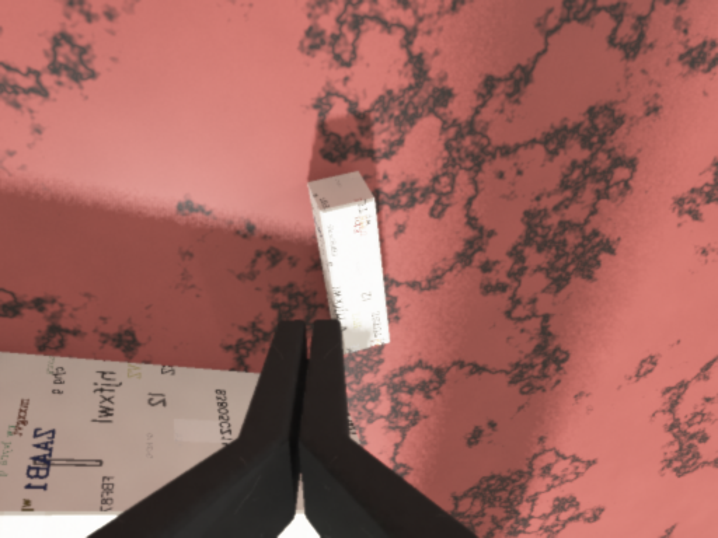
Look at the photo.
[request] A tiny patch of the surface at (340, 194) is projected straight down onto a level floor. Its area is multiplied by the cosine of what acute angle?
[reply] 90°.
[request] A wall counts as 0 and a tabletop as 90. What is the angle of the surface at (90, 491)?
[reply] 0°.
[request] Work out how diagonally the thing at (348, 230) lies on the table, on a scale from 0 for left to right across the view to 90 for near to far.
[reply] 84°.
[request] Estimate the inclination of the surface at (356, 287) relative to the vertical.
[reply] 90°.
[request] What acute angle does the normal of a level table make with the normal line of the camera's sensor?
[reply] 38°.
